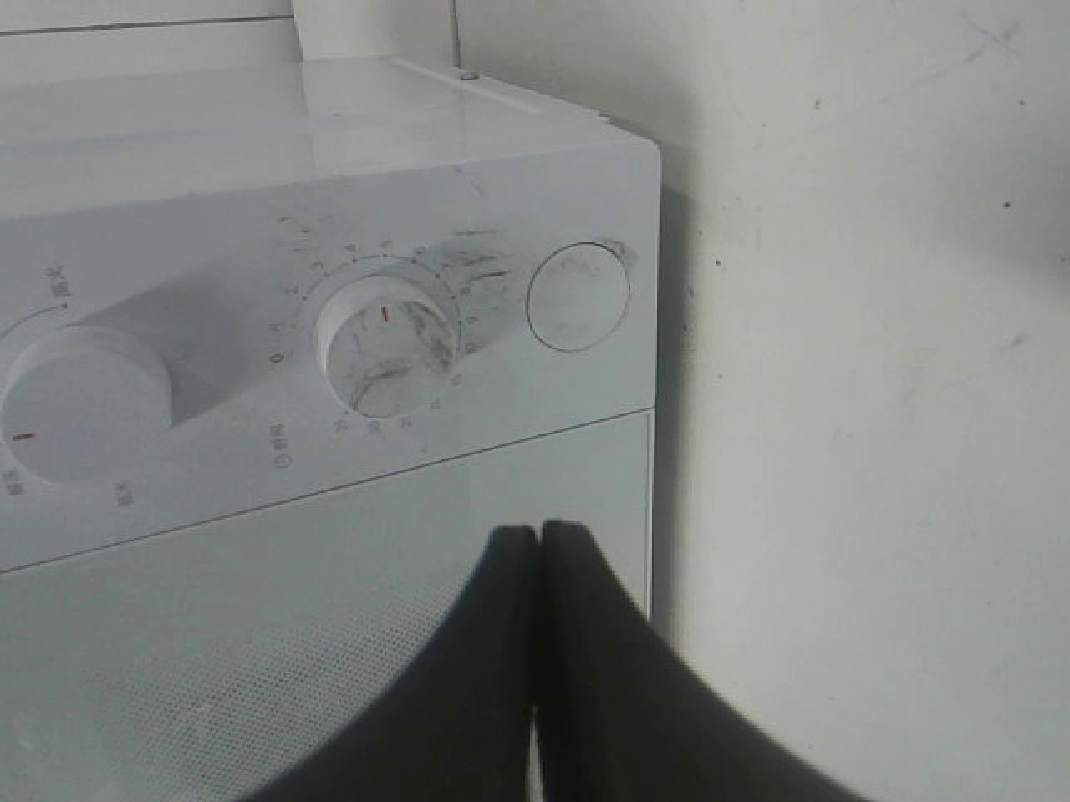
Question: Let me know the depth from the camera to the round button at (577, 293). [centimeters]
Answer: 25.7 centimetres

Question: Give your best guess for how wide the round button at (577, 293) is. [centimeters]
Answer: 3.5 centimetres

